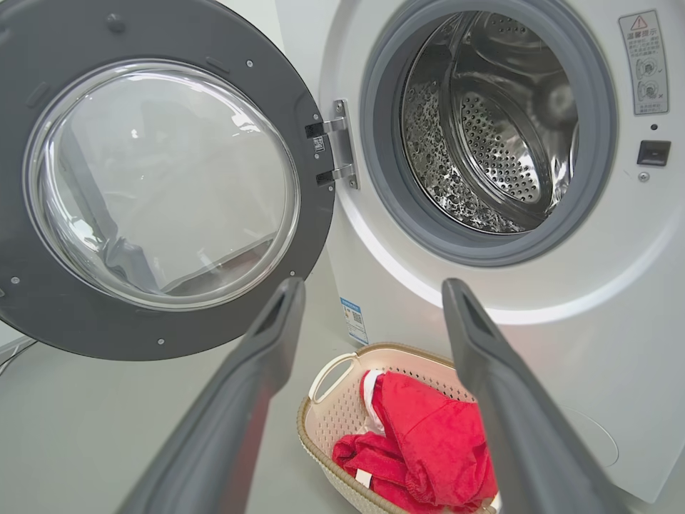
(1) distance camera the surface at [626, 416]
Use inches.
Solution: 14.7in
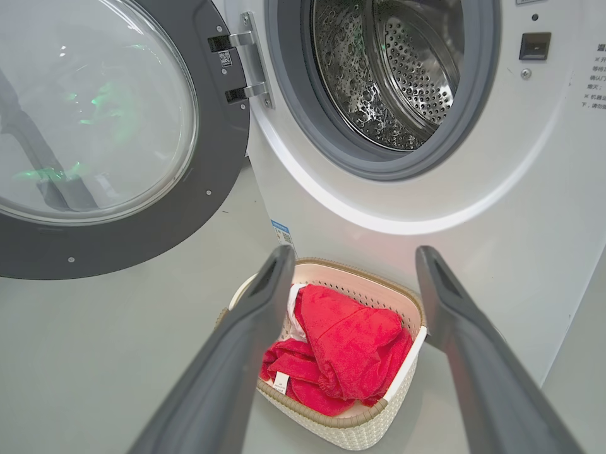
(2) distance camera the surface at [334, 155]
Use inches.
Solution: 19.4in
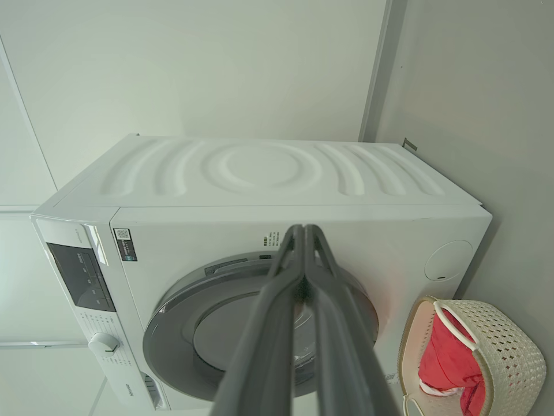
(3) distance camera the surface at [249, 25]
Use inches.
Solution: 34.2in
